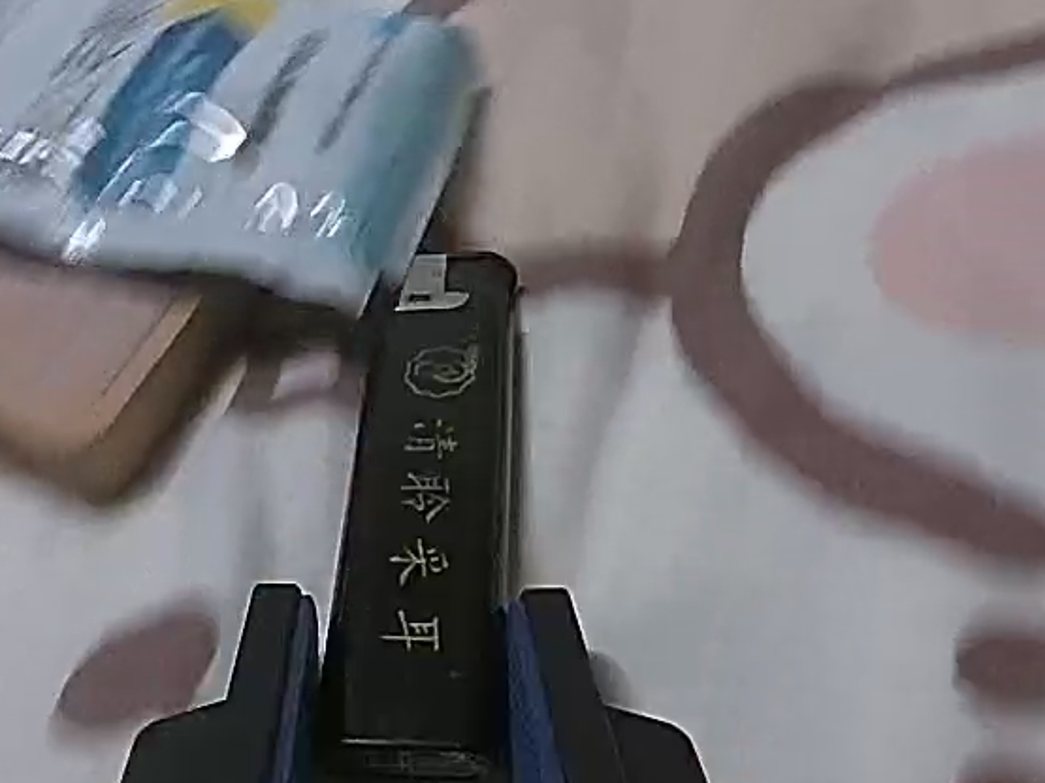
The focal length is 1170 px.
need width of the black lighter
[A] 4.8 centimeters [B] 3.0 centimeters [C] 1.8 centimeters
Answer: [C] 1.8 centimeters
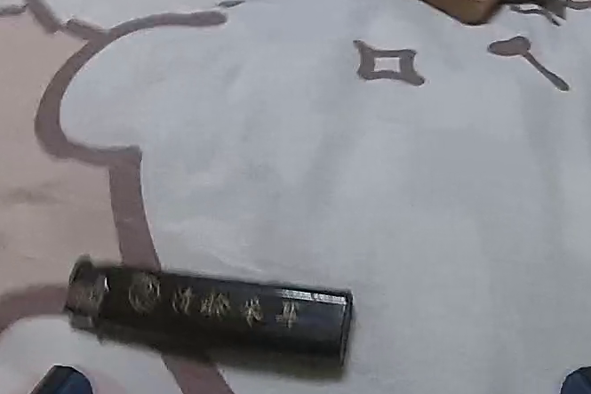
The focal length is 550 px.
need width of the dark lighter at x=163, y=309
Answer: 1.8 centimeters
